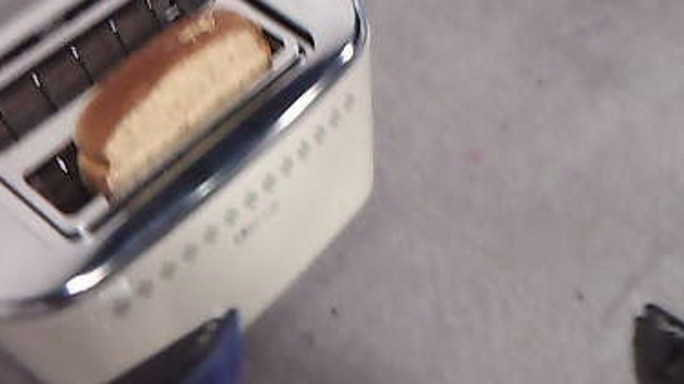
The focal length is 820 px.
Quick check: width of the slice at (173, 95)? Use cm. 4.8 cm.
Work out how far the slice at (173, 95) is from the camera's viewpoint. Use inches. 15.7 in.
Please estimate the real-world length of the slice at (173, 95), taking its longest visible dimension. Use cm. 11.5 cm.
